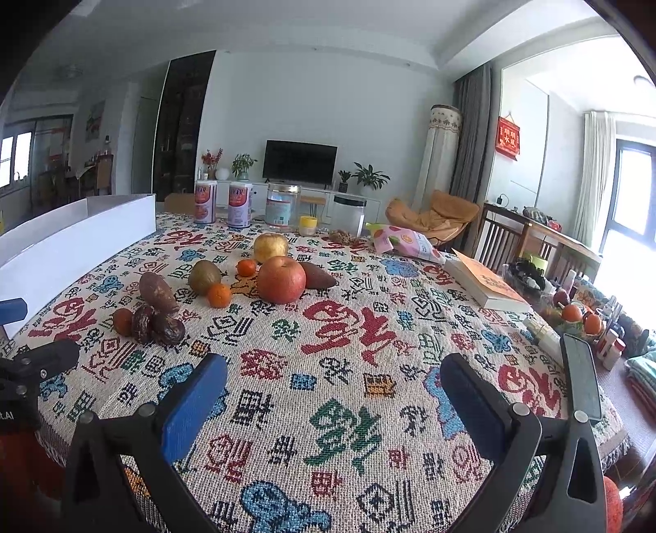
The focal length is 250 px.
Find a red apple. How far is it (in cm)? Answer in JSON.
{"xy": [281, 276], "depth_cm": 32.2}
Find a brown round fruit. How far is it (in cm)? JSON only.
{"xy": [121, 319], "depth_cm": 20.7}
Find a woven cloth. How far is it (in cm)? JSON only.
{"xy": [333, 426], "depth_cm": 18.6}
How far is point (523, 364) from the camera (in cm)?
27.7
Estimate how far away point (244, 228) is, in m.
0.630
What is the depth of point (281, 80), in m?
2.396
